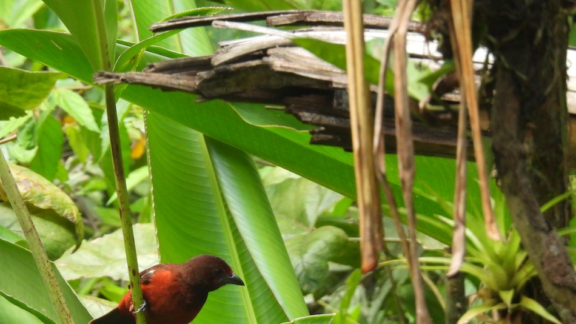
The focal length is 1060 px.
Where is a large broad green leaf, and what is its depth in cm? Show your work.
Position in the image: (299, 149)
Edge pixels: (125, 91), (477, 210)
Size in pixels = sqrt((477 - 125)^2 + (210 - 91)^2) = 372 px
Physical size: about 48.9 cm
Distance from the camera = focal length * physical size / size in pixels = 1060 * 48.9 / 372 = 139.3 cm
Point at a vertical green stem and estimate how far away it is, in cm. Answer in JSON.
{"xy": [136, 302], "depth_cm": 113.5}
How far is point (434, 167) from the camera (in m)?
1.296
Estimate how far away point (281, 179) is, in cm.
186.9
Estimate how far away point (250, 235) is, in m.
1.479
